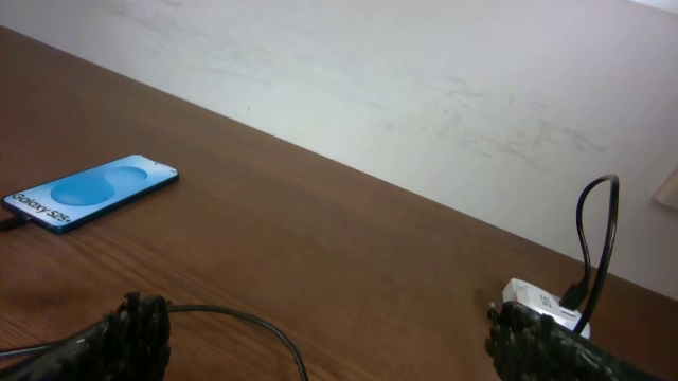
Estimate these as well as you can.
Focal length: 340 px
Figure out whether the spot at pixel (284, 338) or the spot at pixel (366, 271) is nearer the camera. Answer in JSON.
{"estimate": "spot at pixel (284, 338)"}
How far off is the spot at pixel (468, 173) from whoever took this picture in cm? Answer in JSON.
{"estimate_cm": 59.4}
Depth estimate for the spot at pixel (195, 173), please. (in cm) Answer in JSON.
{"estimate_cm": 47.5}
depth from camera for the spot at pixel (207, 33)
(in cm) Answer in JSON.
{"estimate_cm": 63.7}
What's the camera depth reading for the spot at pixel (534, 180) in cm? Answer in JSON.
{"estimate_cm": 56.8}
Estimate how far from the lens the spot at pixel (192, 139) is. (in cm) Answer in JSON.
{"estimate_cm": 55.9}
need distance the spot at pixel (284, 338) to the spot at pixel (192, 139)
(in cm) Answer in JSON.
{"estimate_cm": 39.1}
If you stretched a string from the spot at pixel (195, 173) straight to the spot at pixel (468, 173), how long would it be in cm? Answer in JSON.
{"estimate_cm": 44.1}
